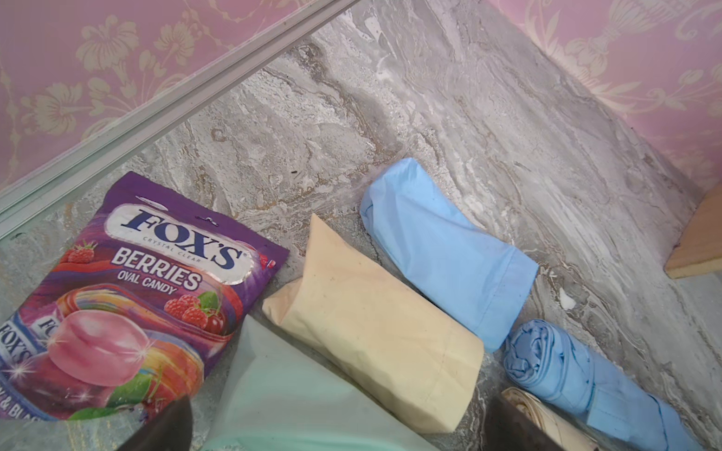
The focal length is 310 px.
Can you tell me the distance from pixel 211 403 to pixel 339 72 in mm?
314

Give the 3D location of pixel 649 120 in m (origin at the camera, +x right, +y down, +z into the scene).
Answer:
(0.427, -0.145, 0.504)

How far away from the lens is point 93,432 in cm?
17.4

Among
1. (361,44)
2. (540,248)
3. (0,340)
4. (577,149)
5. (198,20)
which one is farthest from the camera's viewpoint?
(577,149)

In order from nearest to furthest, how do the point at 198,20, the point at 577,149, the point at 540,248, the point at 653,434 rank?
1. the point at 653,434
2. the point at 198,20
3. the point at 540,248
4. the point at 577,149

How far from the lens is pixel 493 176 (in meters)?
0.364

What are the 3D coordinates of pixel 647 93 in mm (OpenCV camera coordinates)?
(408, -176, 486)

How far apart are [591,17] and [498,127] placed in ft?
0.765

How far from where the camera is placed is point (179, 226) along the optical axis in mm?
207

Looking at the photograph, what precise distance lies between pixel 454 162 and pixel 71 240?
1.134 feet

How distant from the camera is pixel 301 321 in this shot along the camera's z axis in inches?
8.16

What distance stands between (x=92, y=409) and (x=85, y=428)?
6.7cm

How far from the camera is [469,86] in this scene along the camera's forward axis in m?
0.406

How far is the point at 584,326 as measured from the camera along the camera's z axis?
12.97 inches

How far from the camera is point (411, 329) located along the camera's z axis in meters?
0.235

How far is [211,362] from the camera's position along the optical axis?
0.588ft

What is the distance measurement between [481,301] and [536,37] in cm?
44.4

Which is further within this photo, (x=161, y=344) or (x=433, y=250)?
(x=433, y=250)

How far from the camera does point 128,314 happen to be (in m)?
0.158

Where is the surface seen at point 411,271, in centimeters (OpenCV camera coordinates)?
(4.2, 3.8, 27.2)

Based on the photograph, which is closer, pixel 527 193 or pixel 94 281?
pixel 94 281

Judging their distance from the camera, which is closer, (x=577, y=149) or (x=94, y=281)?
(x=94, y=281)

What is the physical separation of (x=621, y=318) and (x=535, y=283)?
0.354 feet
